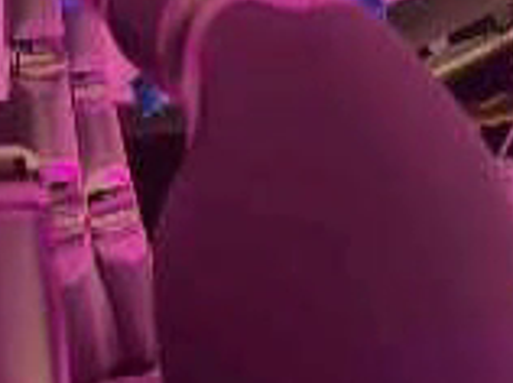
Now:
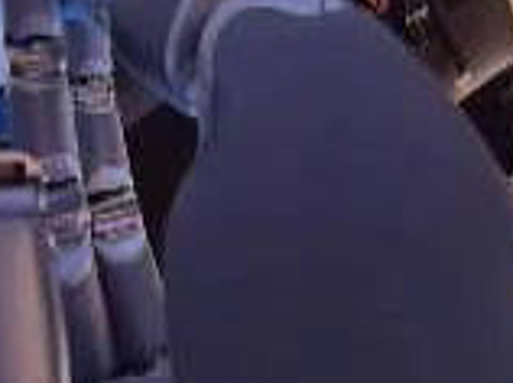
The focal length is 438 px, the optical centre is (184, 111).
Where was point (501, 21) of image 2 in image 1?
out of view
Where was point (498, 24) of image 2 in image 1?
out of view
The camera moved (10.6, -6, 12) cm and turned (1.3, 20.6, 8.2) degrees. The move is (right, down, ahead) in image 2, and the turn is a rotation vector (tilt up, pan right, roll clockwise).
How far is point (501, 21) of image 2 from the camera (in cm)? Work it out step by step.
Match in image 1: out of view, so can't triangulate
Depth by eye ≈ 127.3 cm
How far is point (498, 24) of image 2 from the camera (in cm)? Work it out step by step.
Match in image 1: out of view, so can't triangulate
Depth by eye ≈ 127.6 cm
